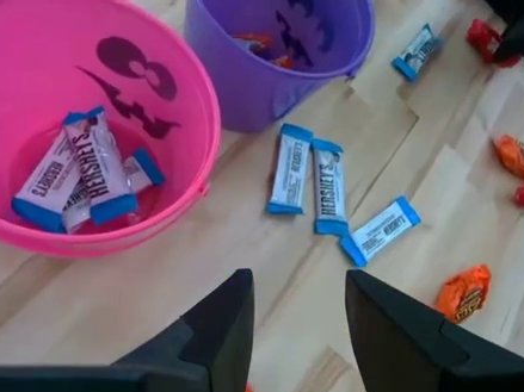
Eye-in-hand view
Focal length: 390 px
Taking leftward in the camera view as positive, is the sideways position of the orange wrapper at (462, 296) minus that of the gripper positive or negative? Answer: negative
Would cropping away the left half of this picture keep the orange wrapper in view? Answer: yes
